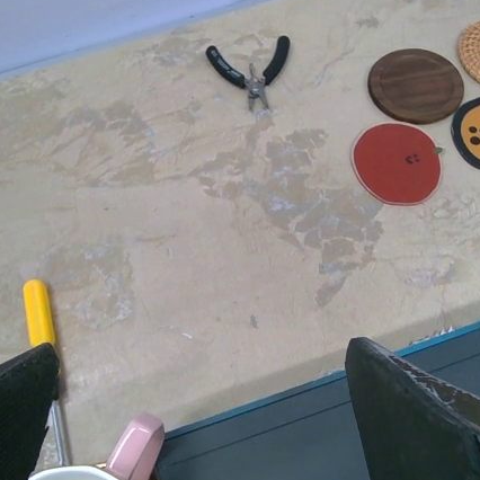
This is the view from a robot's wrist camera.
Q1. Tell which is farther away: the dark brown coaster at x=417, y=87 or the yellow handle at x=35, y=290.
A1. dark brown coaster

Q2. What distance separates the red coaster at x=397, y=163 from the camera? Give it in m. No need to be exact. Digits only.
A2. 0.43

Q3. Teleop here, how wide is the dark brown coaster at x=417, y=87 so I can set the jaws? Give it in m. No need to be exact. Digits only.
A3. 0.09

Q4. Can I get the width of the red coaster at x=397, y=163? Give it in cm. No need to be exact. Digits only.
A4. 8

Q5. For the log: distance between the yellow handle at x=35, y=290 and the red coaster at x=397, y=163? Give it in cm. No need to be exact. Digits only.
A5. 33

